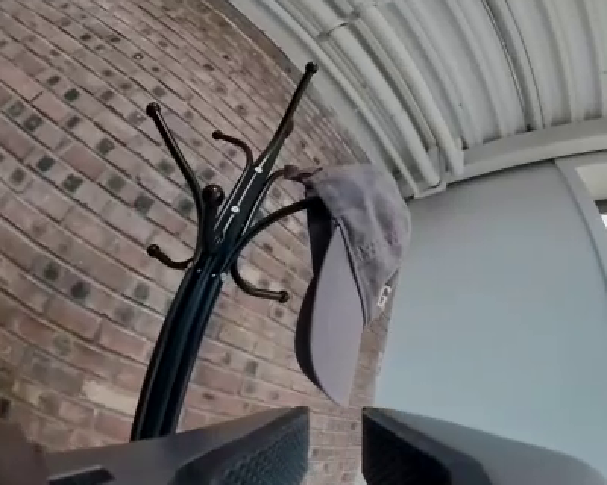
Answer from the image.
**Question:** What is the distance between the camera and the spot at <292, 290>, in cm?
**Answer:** It's 75.4 centimetres away.

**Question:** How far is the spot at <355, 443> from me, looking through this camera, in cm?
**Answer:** Close to 76.0 centimetres.

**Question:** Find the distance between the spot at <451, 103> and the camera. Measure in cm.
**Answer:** The camera is 122.6 centimetres from the spot at <451, 103>.

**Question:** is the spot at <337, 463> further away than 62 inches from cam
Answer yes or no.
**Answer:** no

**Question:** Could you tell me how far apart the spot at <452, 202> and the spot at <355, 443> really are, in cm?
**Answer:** Estimated: 153.7 centimetres.

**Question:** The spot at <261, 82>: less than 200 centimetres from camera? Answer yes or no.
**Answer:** yes

